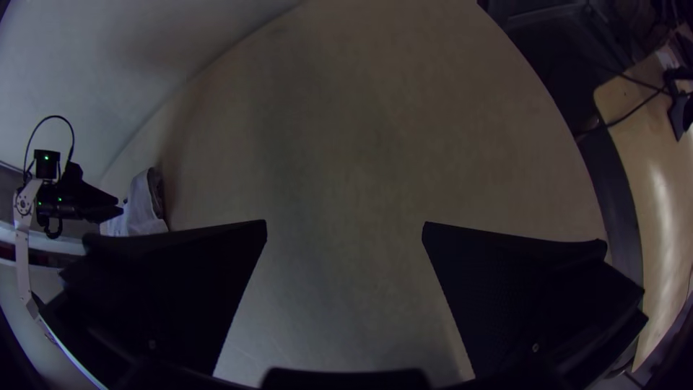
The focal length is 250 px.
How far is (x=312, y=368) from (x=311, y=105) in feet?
1.16

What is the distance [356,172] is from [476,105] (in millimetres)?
161

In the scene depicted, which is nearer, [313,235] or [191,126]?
[313,235]

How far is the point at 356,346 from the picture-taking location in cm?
23.2

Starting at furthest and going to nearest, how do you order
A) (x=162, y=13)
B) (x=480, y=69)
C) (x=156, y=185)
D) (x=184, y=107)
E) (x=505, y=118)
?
(x=184, y=107) > (x=156, y=185) > (x=162, y=13) > (x=480, y=69) > (x=505, y=118)

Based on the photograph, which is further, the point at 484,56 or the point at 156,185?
the point at 156,185

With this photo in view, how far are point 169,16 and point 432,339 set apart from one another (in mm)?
634

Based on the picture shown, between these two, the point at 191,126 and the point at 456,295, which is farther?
the point at 191,126

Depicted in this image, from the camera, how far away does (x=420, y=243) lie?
0.794ft

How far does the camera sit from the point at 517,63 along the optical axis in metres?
0.24

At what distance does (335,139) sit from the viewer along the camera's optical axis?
0.30 metres

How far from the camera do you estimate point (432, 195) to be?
9.85 inches

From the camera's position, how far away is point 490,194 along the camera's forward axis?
9.00 inches

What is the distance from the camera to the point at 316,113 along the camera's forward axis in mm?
319

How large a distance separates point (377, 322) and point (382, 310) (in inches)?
0.68

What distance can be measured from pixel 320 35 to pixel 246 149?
0.21 metres

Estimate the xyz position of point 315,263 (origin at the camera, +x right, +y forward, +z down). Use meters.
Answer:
(-0.034, 0.272, 0.116)

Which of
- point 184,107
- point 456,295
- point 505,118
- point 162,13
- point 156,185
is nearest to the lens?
point 456,295

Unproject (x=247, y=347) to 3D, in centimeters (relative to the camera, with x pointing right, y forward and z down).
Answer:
(-14.5, 27.1, 27.1)

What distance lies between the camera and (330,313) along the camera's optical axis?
25.2 cm

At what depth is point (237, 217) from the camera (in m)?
0.32

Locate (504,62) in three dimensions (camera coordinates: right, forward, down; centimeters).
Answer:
(20.5, 25.1, -13.1)

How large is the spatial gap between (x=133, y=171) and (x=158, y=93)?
8.65 inches
